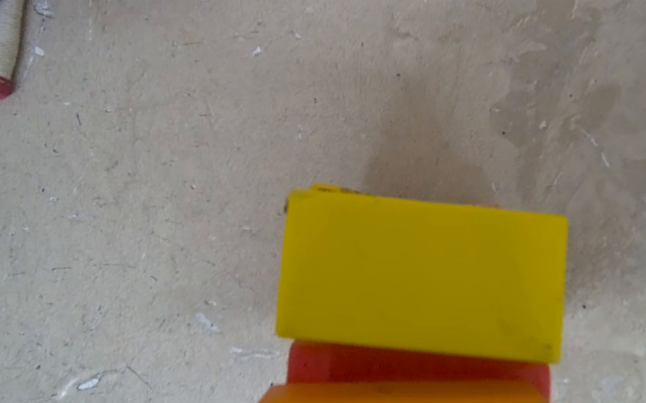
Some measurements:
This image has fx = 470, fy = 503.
Report the point-to-point distance between the spot at pixel (402, 294) and the red block at pixel (419, 365). [mm]
15 mm
In terms of depth, which comes first from the camera: the yellow block at pixel (419, 274) or the spot at pixel (437, 23)?
The yellow block at pixel (419, 274)
Could you figure out which of the spot at pixel (300, 379) and the spot at pixel (264, 37) is farther away?
The spot at pixel (264, 37)
Depth estimate for the red block at pixel (419, 365), please. [mm]
97 mm
For the spot at pixel (402, 294) and the spot at pixel (593, 213), whose distance to the camera is larger?
The spot at pixel (593, 213)
